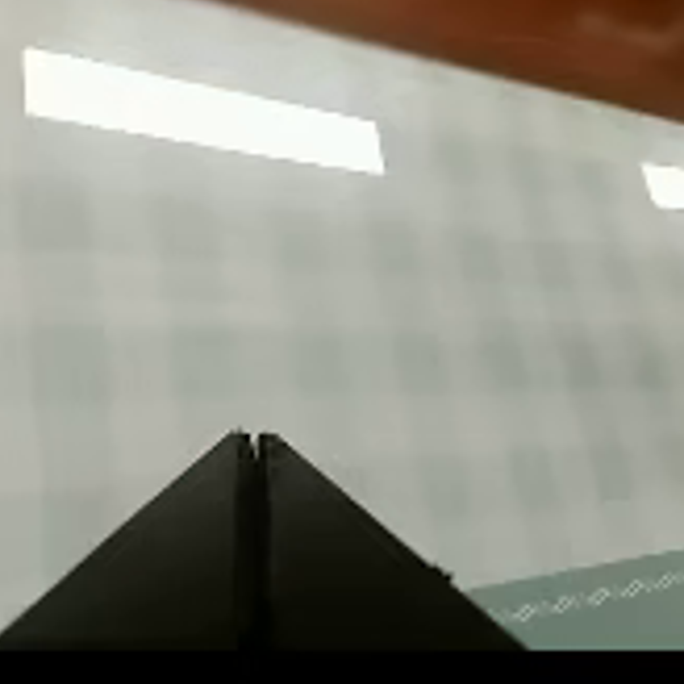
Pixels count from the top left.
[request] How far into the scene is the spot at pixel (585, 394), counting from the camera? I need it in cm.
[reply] 70.6 cm.
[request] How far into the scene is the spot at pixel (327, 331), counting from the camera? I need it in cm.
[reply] 58.7 cm.
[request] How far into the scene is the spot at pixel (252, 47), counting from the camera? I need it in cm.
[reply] 63.2 cm.
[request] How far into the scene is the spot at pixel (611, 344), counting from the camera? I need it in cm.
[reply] 74.2 cm.
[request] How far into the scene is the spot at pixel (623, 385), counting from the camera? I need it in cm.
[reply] 73.3 cm.
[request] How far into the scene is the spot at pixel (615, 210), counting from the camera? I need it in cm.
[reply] 80.8 cm.
